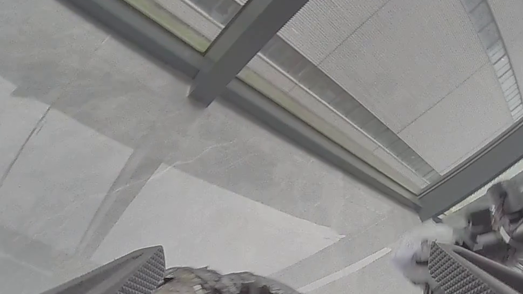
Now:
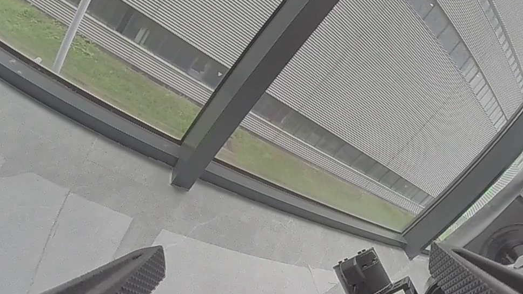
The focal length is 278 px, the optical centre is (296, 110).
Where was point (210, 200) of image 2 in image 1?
[229, 122]
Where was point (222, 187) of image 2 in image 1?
[243, 110]
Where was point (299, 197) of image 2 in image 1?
[323, 136]
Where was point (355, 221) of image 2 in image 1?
[376, 173]
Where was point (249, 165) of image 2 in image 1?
[271, 94]
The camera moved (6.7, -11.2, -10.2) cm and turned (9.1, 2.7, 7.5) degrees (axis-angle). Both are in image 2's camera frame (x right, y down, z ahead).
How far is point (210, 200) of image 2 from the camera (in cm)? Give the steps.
Match in image 1: (229, 122)
Lens distortion: too large to triangulate
Depth by eye ~ 86.6 cm
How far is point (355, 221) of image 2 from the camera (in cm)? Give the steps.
Match in image 1: (376, 173)
Lens distortion: too large to triangulate
Depth by eye ~ 134.5 cm
